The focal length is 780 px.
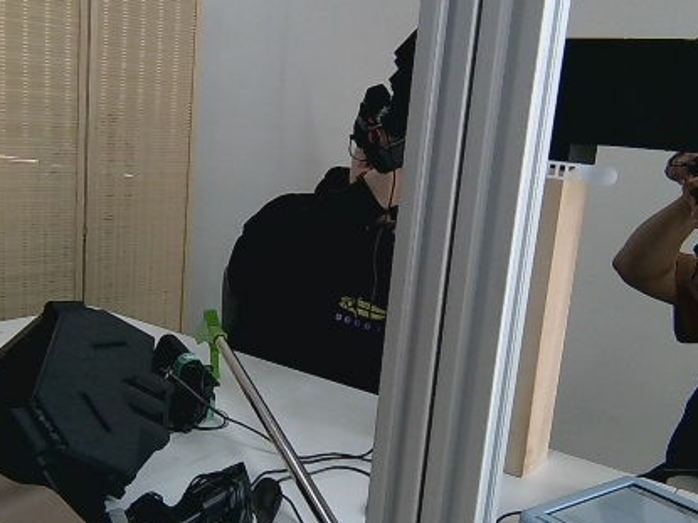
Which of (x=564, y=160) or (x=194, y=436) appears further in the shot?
(x=194, y=436)

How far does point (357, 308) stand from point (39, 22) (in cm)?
136.3

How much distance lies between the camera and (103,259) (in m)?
2.347

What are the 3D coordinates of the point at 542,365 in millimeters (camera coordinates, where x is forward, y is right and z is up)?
(995, 244, -132)

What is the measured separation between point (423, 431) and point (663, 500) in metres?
0.654

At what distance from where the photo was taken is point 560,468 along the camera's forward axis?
1050mm

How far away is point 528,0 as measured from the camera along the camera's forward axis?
340 mm

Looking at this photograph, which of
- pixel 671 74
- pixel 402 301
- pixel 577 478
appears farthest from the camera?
pixel 577 478

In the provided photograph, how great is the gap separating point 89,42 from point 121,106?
0.666 feet

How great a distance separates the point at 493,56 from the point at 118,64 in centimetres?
213.0

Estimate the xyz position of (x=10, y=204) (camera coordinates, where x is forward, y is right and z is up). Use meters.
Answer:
(2.102, -0.932, 0.158)

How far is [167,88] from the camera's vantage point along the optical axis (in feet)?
7.924

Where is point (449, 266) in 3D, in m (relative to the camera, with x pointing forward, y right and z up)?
(0.375, 0.048, -0.003)

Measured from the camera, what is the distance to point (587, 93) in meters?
0.909

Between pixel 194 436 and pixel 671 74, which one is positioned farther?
pixel 194 436

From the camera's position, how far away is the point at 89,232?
2.299 meters

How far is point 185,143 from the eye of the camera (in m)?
2.503

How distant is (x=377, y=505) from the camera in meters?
0.406

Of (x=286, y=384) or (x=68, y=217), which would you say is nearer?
(x=286, y=384)

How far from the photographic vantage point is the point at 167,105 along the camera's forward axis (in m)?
2.426

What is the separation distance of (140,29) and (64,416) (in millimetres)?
1821

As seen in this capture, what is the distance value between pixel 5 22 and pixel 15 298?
0.748 meters

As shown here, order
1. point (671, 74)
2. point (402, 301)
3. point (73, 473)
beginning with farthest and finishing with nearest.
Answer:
point (671, 74) > point (73, 473) > point (402, 301)
